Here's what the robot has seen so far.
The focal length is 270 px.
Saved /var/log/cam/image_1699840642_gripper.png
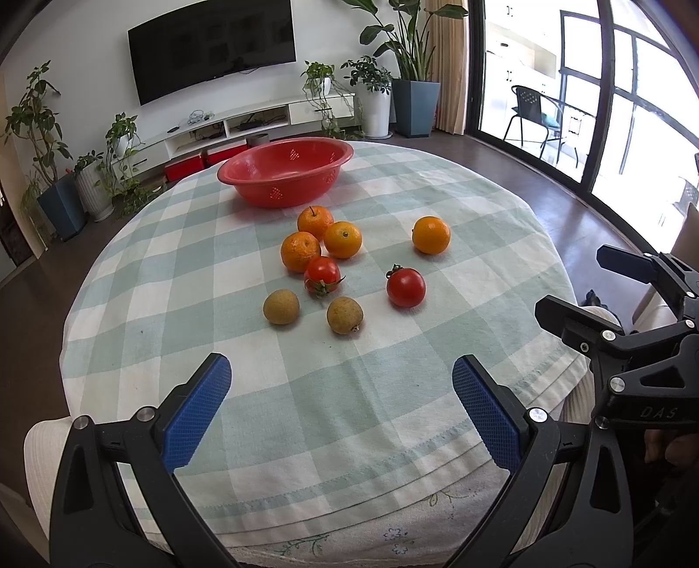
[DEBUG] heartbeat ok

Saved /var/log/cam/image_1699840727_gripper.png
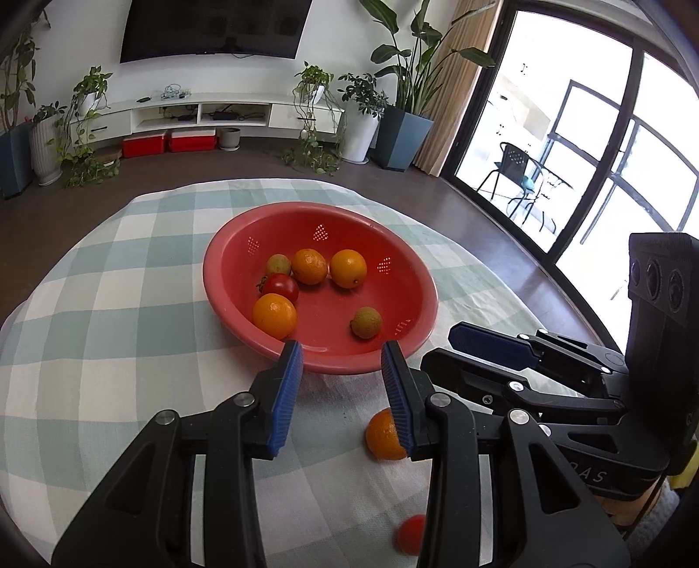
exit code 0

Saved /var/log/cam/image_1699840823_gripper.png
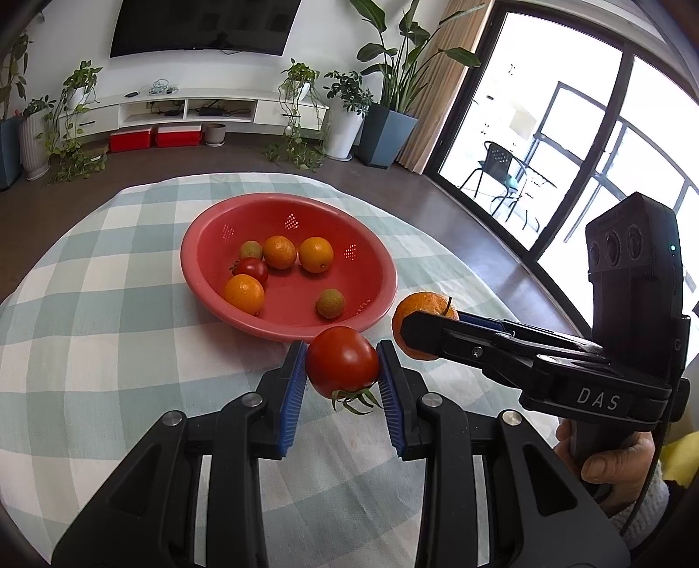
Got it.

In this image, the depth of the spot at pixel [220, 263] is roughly 250 mm.
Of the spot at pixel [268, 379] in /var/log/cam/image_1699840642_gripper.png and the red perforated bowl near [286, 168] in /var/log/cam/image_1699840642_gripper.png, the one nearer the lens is the spot at pixel [268, 379] in /var/log/cam/image_1699840642_gripper.png.
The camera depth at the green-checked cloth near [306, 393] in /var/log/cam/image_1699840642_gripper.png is 167 mm.
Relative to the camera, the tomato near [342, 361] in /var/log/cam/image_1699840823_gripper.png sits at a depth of 104 mm.
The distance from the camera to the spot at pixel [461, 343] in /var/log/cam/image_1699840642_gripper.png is 187 mm.
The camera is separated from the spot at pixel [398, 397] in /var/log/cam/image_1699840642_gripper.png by 160 mm.
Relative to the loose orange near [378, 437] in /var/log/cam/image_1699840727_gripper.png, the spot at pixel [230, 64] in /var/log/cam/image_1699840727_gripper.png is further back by 1207 mm.
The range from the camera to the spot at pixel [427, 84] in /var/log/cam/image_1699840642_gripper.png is 1738 mm.
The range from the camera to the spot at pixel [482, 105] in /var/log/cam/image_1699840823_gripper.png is 2115 mm.
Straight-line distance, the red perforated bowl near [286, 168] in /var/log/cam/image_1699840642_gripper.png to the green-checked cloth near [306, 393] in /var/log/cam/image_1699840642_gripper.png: 378 mm.
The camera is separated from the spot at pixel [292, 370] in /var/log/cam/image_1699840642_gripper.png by 182 mm.
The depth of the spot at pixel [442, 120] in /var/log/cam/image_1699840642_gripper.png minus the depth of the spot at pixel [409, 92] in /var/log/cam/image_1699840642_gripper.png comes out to 411 mm.
